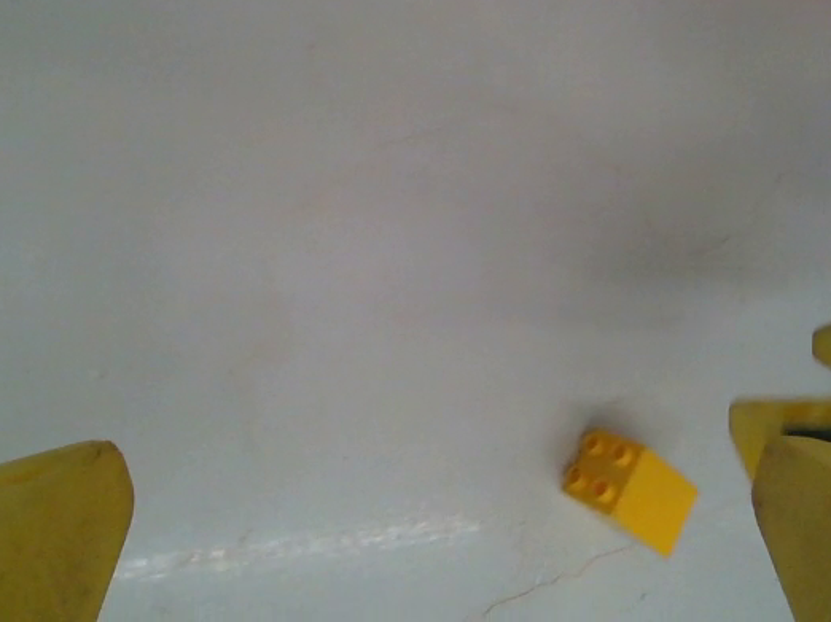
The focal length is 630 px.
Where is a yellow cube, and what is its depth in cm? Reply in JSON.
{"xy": [618, 478], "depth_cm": 24.9}
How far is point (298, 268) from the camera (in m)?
0.22
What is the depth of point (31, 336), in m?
0.18
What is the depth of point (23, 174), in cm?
18.5
